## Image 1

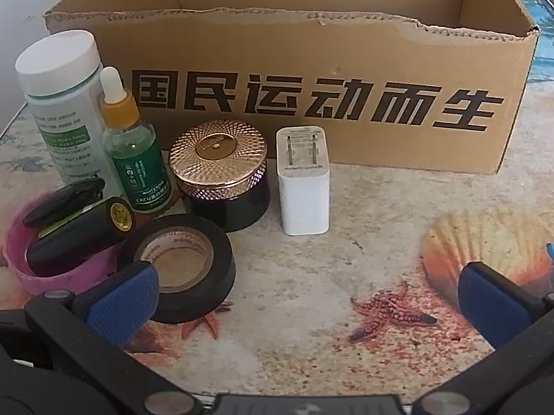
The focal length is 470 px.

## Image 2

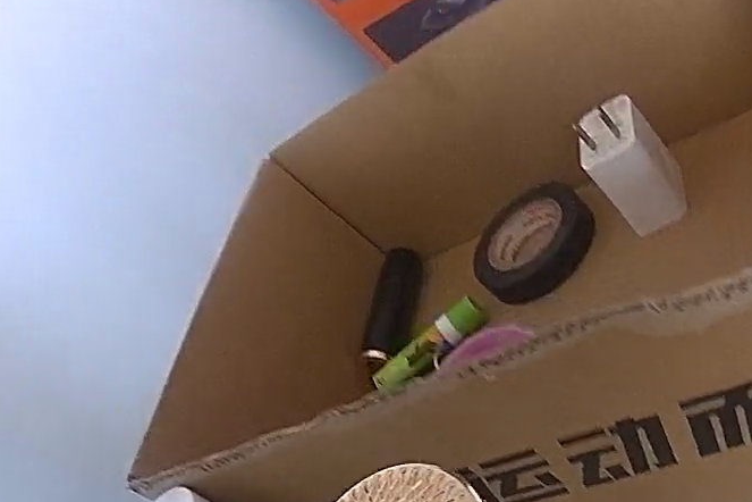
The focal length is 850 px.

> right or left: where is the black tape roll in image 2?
right
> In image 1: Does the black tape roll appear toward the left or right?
left
